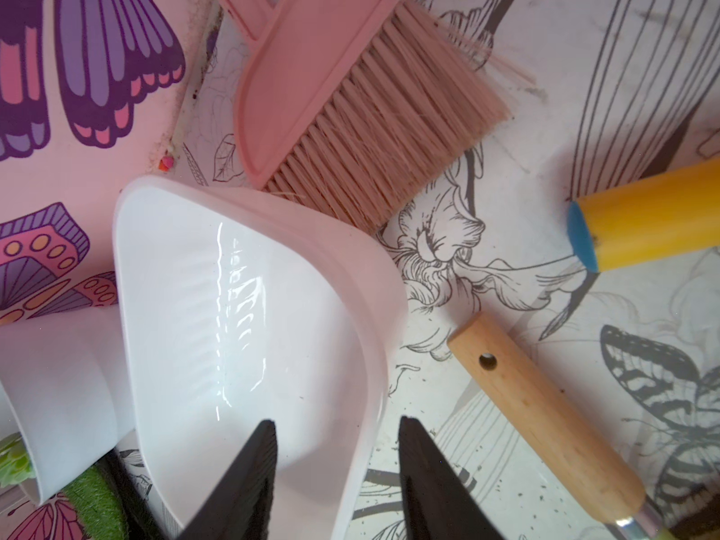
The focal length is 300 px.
- What's the camera's distance to the shallow white plastic storage box near (203, 326) (metres)?
- approximately 0.228 m
- Compute the depth of point (368, 502) in camera coordinates. In metres, please.
- approximately 0.217 m
- Relative to the camera, is point (637, 84) nearer than point (152, 320)?
- yes
- between point (48, 489) and point (605, 113) which is further from camera
- point (48, 489)
- Next: point (470, 220) or point (619, 232), which is closer to the camera?
- point (619, 232)
- Please compute the straight-line distance between point (637, 84) and the shallow white plastic storage box near (203, 326). In metres, please.
- approximately 0.265 m
